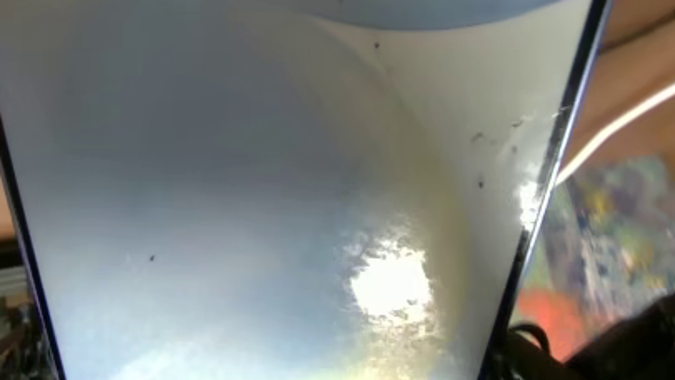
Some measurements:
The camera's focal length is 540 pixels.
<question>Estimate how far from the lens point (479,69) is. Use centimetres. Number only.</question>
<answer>6.8</answer>
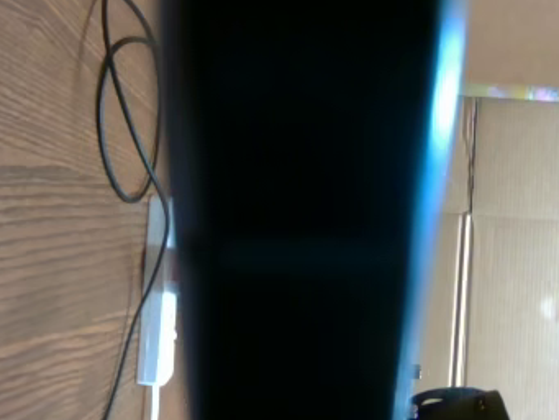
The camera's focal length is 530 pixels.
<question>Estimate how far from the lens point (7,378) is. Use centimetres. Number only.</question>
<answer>33.4</answer>
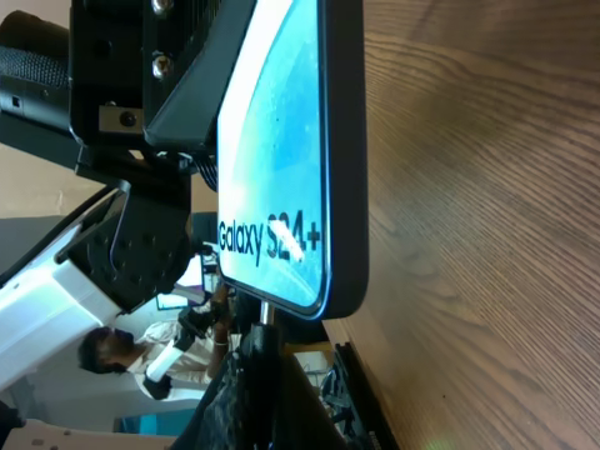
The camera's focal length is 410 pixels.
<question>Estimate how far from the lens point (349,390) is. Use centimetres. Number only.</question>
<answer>46.4</answer>
